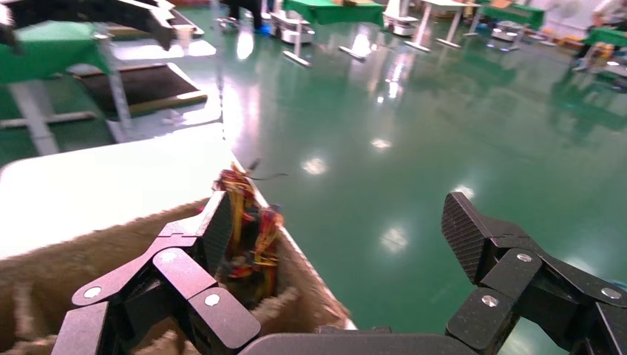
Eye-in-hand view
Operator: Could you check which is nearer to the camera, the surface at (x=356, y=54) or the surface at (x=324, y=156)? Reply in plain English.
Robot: The surface at (x=324, y=156) sits closer.
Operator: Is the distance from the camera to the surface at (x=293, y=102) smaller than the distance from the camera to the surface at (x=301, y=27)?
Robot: Yes
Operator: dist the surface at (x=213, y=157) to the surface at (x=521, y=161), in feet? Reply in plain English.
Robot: Roughly 9.6 ft.
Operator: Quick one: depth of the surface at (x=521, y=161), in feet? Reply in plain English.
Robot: 9.6 ft, roughly.
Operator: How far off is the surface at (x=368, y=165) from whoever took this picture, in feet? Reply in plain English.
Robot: The surface at (x=368, y=165) sits about 8.2 ft away.
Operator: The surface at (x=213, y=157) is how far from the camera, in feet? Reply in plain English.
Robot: I'd estimate 3.3 ft.
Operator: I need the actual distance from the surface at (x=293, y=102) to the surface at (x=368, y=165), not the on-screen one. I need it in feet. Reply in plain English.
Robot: Close to 3.8 ft.
